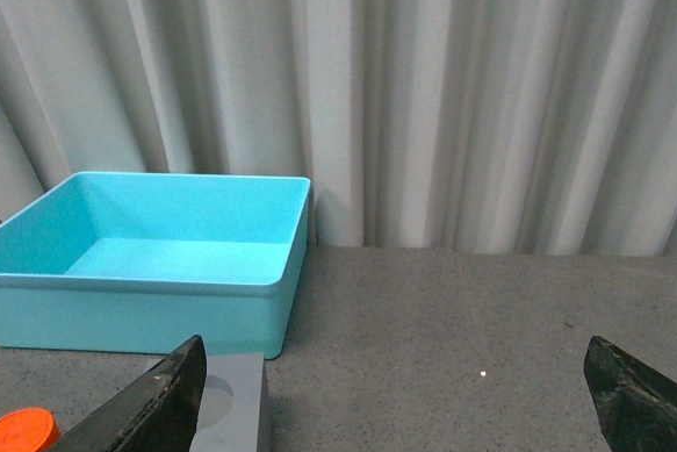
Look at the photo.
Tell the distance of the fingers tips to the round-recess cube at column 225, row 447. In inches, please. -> 9.2
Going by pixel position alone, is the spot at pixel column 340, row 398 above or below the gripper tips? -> below
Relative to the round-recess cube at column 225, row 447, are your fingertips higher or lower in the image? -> higher
